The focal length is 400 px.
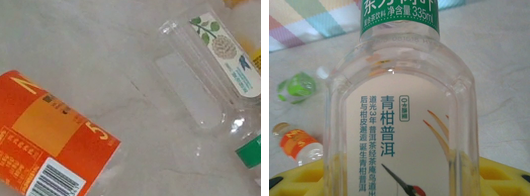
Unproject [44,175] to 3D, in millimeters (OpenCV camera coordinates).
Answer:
(-46, 41, 211)

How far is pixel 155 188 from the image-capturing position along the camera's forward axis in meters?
0.293

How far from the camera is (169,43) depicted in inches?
12.27

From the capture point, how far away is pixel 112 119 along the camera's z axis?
30.7 cm

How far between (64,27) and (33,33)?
0.026 metres

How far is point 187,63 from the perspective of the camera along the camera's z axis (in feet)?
1.002

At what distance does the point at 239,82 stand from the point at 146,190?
107 mm

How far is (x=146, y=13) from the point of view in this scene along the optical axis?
1.236 feet

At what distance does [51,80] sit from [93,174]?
113 mm

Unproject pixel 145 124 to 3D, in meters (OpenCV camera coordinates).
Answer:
(0.012, 0.022, 0.317)

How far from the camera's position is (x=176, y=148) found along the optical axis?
31.8cm

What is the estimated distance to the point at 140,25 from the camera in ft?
1.200

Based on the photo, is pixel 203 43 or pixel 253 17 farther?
pixel 253 17

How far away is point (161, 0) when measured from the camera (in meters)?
0.393

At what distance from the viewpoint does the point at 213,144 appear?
33.5 centimetres

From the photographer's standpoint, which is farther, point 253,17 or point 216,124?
point 253,17

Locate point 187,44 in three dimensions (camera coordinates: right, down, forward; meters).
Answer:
(0.043, -0.039, 0.303)

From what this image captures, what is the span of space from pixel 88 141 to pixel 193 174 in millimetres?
125

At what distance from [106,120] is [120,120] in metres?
0.012

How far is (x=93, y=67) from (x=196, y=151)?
108mm
